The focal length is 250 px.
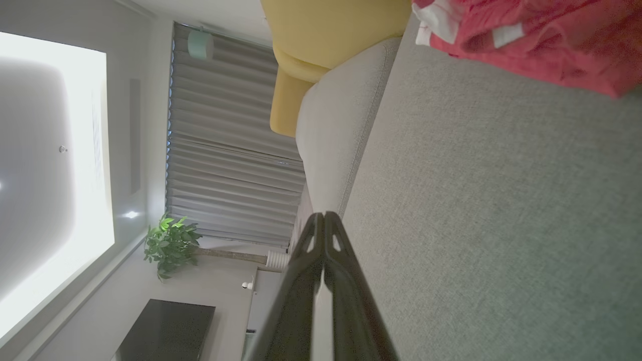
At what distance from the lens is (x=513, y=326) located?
0.400 ft

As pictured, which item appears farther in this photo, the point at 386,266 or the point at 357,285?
the point at 386,266

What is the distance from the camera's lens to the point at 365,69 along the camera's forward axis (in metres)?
0.566

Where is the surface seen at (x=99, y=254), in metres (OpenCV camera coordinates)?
(-2.602, 0.631, 2.800)

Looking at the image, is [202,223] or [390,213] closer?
[390,213]

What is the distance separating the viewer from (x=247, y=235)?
164.44 inches

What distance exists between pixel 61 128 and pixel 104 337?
199.1 cm

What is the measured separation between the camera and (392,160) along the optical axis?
27.5 cm

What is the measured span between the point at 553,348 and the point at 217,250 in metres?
3.883

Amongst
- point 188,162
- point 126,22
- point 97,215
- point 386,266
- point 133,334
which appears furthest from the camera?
point 188,162

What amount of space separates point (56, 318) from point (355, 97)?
11.192 ft

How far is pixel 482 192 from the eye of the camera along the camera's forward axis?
153 mm

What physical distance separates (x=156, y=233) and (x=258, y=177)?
1539 mm

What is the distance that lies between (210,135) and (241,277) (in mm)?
2033

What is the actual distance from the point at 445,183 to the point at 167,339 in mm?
2919

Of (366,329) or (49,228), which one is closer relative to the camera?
(366,329)

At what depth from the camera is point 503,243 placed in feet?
0.441

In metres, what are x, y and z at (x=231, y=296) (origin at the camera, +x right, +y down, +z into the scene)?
(-1.103, 1.176, 3.023)

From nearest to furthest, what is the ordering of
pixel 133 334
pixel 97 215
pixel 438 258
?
pixel 438 258, pixel 133 334, pixel 97 215

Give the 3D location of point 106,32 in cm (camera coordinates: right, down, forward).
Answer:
(-209.6, -163.3, 227.6)

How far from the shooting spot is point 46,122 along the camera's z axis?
2014mm

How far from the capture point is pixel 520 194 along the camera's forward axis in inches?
5.13

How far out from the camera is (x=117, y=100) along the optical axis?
2.693 meters
